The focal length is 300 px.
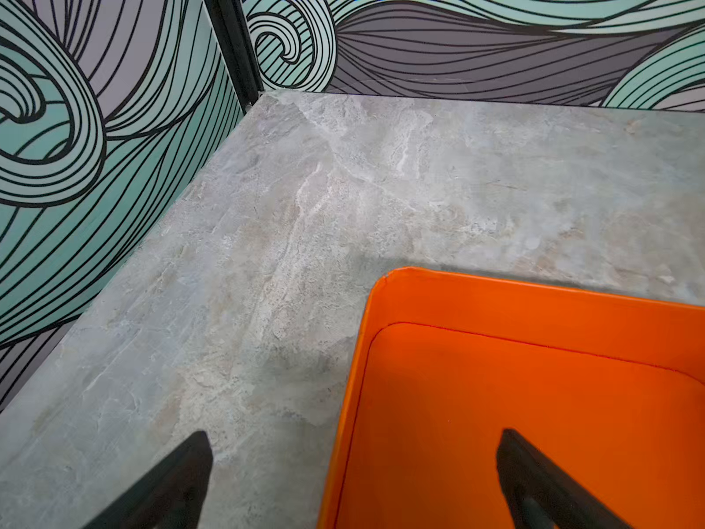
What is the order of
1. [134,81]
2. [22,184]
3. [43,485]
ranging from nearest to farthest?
[43,485]
[22,184]
[134,81]

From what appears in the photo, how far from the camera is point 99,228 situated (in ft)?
0.888

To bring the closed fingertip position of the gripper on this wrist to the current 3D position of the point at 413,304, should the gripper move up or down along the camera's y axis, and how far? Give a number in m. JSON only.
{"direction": "up", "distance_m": 0.032}

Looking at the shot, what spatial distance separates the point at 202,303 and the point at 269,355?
67 millimetres

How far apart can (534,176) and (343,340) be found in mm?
216

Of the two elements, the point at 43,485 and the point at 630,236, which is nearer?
the point at 43,485

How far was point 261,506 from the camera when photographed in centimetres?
13.7

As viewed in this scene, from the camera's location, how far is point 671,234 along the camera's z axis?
0.703 feet

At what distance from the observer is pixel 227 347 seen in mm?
188

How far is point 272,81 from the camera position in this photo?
1.408ft

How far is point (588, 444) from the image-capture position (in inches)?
5.50

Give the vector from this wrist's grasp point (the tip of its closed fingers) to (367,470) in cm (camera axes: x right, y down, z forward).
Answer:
(0.8, 3.9, 4.8)

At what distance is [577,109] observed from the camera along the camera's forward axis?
318 mm

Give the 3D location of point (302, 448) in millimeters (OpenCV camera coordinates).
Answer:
(-26, 88, 151)

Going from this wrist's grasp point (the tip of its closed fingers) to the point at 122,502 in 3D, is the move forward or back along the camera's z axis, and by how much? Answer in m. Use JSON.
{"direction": "back", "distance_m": 0.029}

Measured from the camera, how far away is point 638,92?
1.095ft

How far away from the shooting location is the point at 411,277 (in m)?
0.144

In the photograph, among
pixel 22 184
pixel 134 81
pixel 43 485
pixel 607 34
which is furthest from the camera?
pixel 607 34

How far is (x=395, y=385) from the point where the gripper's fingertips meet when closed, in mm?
74

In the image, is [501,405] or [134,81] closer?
[501,405]

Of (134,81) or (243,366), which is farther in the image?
(134,81)

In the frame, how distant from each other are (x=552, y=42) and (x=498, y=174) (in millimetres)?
182

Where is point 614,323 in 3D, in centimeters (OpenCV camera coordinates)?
(12.3, 2.6, 13.8)

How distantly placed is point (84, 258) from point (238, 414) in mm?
213

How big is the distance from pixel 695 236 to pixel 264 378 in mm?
311

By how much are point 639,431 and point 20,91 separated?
420 millimetres

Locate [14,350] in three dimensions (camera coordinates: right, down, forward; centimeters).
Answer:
(-25.3, 6.0, 22.1)
